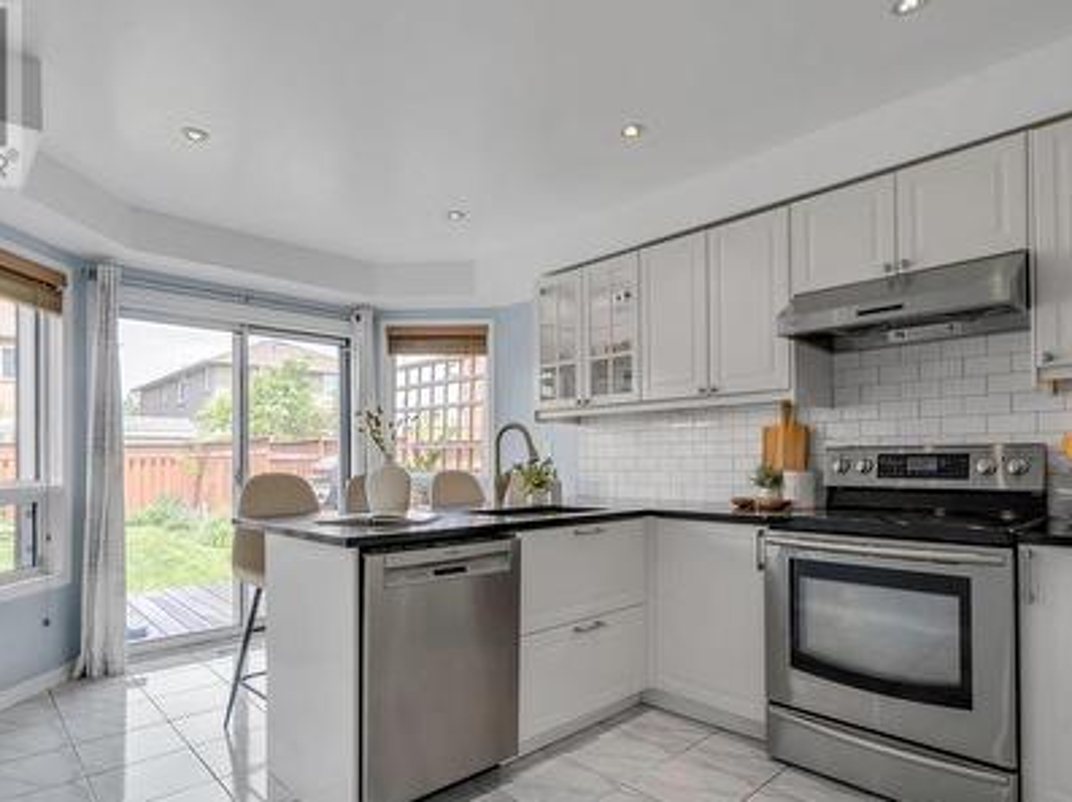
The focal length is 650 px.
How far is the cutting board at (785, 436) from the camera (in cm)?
298.3
